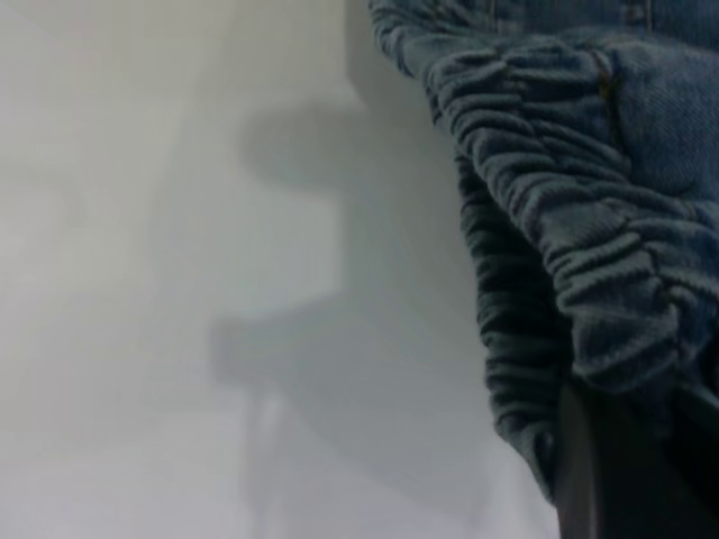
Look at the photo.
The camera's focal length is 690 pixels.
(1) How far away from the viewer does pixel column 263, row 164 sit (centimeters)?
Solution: 25.0 centimeters.
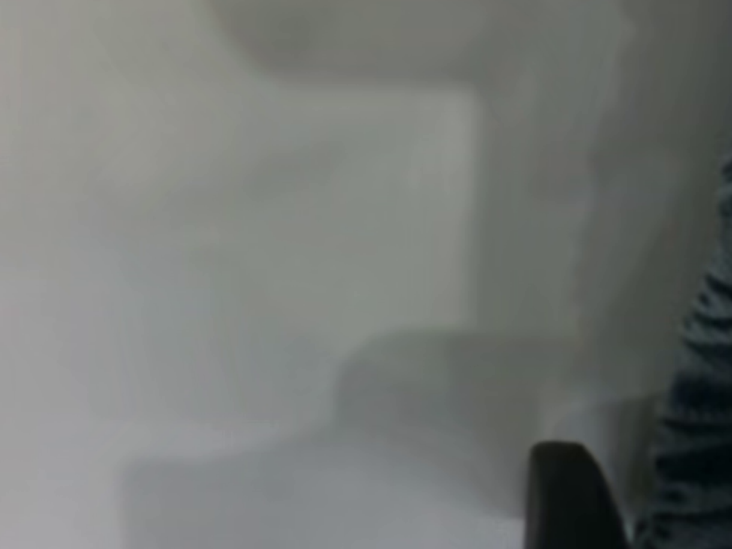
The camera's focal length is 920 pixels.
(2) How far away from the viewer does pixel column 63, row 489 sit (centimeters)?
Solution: 12.5 centimeters.
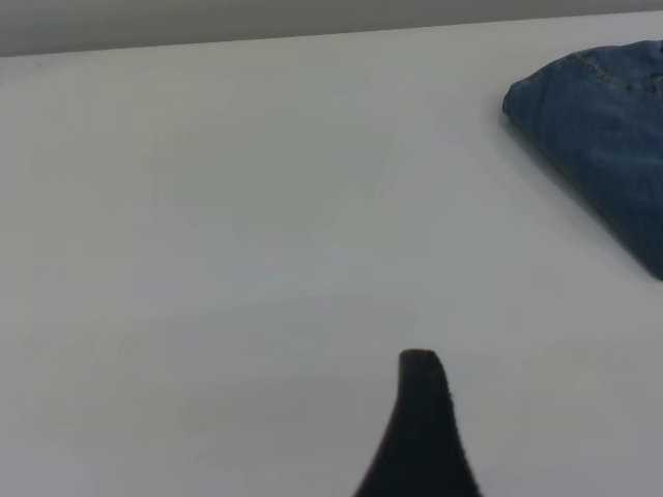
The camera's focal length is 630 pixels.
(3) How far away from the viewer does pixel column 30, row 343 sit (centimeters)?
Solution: 48.6 centimeters.
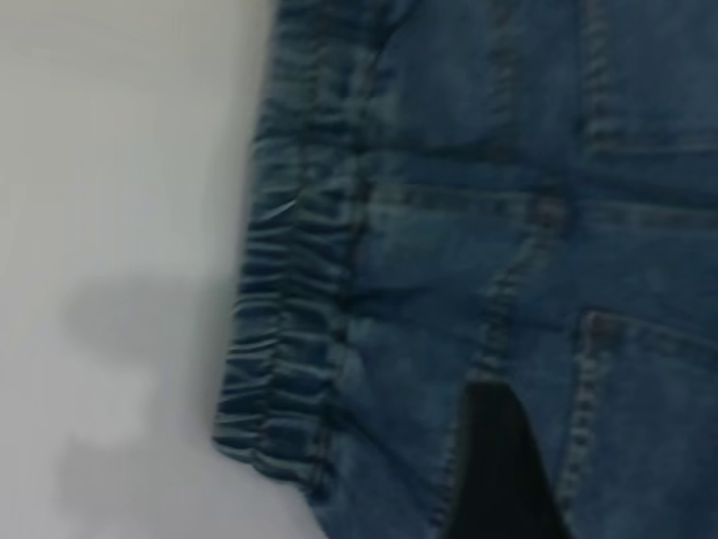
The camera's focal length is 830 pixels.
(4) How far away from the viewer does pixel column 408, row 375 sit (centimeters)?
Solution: 32.4 centimeters.
